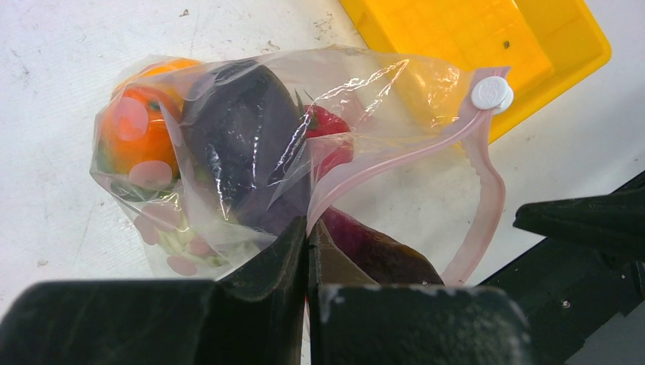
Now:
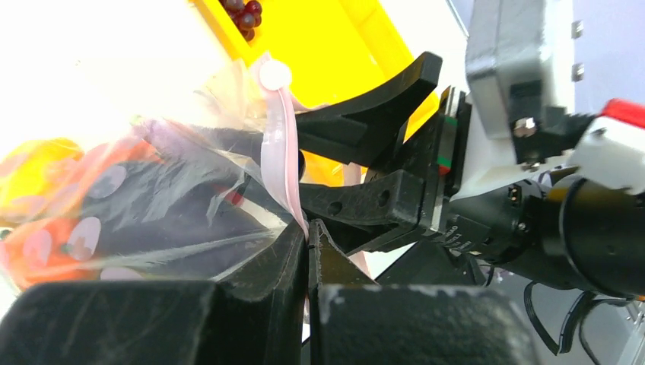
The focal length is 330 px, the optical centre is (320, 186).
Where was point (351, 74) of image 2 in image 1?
[481, 18]
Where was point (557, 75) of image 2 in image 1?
out of view
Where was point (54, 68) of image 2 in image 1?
[164, 19]
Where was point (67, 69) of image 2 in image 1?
[176, 19]
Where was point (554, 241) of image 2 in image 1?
out of view
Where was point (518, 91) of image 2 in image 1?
moved
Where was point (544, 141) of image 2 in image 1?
moved
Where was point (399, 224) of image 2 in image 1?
moved
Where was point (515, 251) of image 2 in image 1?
moved
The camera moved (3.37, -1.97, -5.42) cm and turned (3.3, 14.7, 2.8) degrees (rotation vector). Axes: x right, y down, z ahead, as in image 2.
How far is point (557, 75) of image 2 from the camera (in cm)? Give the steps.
Same point in image 1: out of view, so can't triangulate
Depth ≈ 8.8 cm
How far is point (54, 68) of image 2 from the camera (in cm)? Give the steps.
Same point in image 1: (164, 19)
Lens distortion: small
Corrected for the turn = (164, 19) rotated by (-3.3, -14.7, -2.8) degrees = (41, 26)
Shift in y = 26 − 68 = -42 px
Pixels from centre = 26 − 186 = -160 px
Depth = (focal length × move down − pixels from centre × move ahead) ÷ shift = (330 × (-1.97) − (-160) × (-5.42)) ÷ (-42) = (-650.1 − 867.2) ÷ (-42) = -1517.3 ÷ (-42) = 36.1 cm
